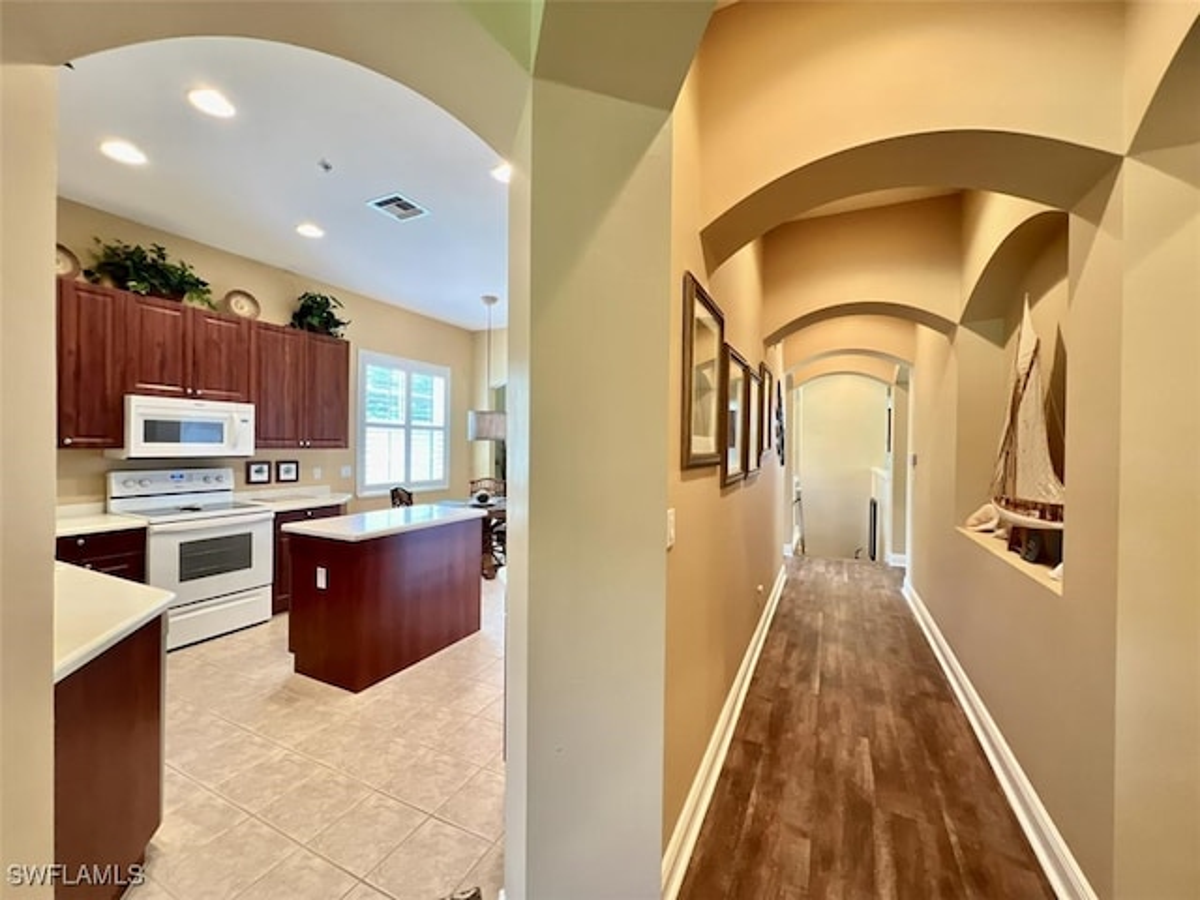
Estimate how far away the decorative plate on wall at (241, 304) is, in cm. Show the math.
Opposite edges: (223, 297), (260, 312)
Actual size ≈ 34.7 cm
Size in pixels = √((260 - 223)² + (312 - 297)²) = 40 px
Focal length ≈ 480 px
Depth = focal length · actual size / size in pixels = 480 · 34.7 / 40 = 416.4 cm
